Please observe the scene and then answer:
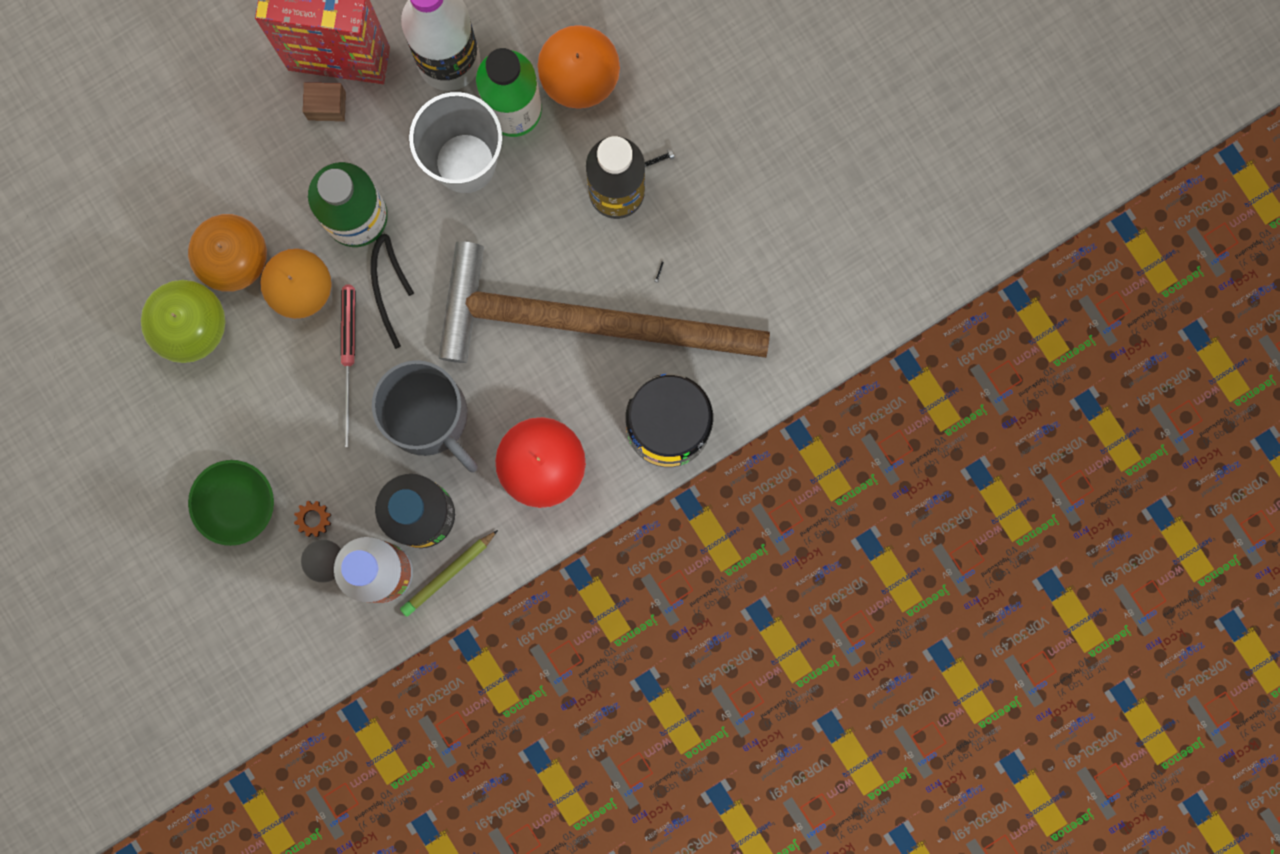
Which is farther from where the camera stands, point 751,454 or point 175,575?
point 751,454

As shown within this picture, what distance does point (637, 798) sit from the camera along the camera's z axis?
262.5 centimetres

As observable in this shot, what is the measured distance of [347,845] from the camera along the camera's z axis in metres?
2.620

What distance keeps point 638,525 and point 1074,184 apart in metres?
0.796

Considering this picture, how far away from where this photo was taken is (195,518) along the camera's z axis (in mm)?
2020

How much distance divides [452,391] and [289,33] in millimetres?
359

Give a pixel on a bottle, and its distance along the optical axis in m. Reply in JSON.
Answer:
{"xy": [373, 570], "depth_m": 1.865}

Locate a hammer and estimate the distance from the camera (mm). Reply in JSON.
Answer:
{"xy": [572, 317], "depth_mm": 2030}

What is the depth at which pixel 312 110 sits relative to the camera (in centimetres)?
203.7

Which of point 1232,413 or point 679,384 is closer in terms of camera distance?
point 679,384

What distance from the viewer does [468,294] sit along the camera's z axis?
6.669 feet

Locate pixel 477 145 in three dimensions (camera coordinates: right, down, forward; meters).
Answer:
(-0.153, -0.265, 2.066)

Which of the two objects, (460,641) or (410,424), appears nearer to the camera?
(410,424)

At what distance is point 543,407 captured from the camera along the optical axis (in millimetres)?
2048

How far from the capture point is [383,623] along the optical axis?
203.0 centimetres

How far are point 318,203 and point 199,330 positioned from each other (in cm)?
16.4

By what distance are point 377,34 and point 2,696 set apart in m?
0.699

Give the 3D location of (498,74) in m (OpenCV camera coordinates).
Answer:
(-0.123, -0.306, 1.908)

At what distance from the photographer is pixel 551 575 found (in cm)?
264.8
